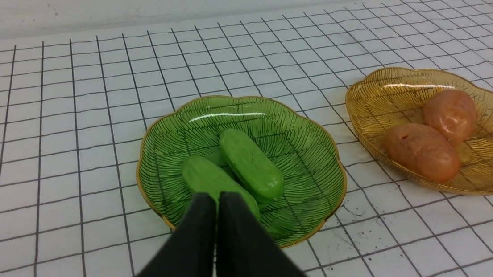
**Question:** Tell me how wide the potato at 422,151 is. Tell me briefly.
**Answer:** Something like 6.3 cm.

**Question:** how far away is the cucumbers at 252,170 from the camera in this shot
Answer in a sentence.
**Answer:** The camera is 46.0 cm from the cucumbers at 252,170.

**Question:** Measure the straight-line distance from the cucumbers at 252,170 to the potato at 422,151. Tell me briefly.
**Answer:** Approximately 20.5 cm.

